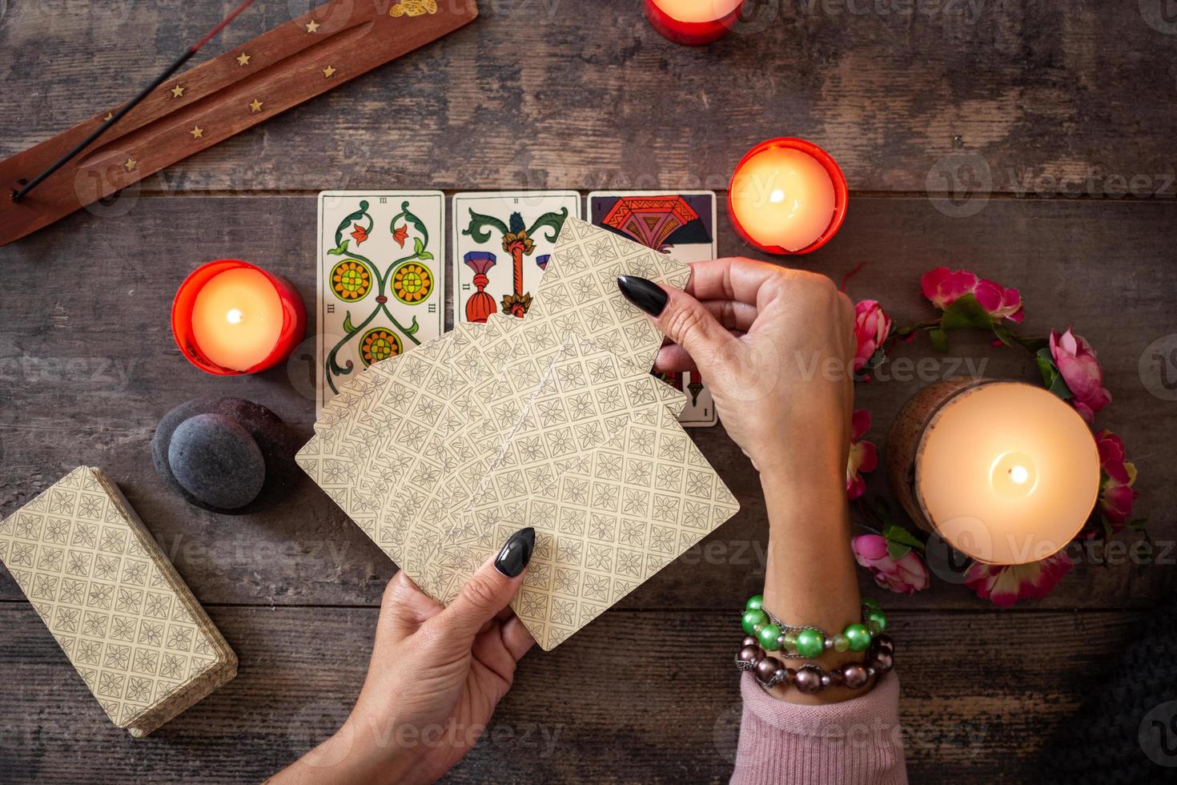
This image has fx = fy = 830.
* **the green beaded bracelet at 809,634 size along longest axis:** 6.3 centimeters
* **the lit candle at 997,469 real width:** 9.7 centimeters
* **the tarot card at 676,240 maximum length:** 13.0 centimeters
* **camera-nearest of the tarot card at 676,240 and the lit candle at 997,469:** the lit candle
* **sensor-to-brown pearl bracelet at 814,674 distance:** 37.1 centimeters
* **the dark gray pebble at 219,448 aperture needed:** 5.9 centimeters
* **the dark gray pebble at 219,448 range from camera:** 40.9 centimeters
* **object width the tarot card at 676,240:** 6.7 centimeters
